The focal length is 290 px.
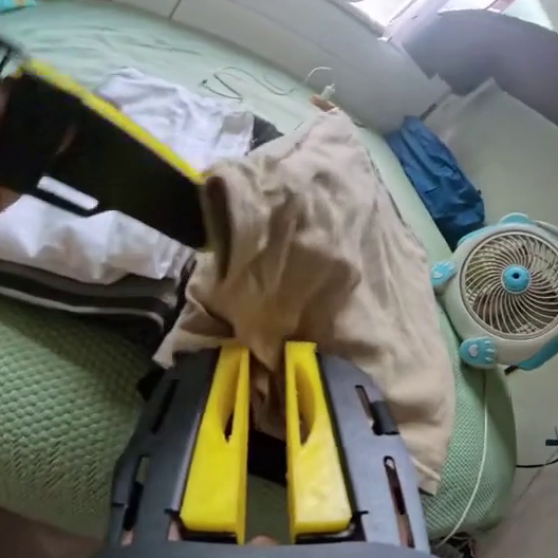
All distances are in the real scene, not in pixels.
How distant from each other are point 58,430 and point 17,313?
0.264 feet

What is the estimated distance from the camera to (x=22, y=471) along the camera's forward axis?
0.105 m

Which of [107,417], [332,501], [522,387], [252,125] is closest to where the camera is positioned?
[332,501]

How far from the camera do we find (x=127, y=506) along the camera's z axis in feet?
0.162

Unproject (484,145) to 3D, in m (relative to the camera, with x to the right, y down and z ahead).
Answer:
(0.734, -0.531, 0.905)

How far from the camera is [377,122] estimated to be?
1.266 metres

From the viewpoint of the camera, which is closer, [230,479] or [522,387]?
[230,479]

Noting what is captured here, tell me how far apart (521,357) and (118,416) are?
491mm

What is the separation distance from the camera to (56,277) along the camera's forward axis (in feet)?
0.490

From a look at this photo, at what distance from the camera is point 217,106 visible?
0.987 ft

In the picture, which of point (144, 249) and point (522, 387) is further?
point (522, 387)

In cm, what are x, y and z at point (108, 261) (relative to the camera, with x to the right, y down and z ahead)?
(-9.6, -1.4, 15.3)

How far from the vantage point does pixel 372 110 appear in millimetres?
1233

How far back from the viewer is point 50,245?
14.5cm

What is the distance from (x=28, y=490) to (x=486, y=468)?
20.89 inches

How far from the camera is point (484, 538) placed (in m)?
0.383

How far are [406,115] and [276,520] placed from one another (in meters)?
1.551

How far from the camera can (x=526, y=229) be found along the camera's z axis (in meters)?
0.391

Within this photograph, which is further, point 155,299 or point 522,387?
point 522,387

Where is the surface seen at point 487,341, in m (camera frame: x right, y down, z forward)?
(0.310, 0.076, 0.370)

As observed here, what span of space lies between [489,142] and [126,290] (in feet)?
4.054

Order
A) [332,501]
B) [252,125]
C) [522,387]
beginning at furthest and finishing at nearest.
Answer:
[522,387] > [252,125] > [332,501]

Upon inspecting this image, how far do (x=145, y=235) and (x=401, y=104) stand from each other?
1454 mm
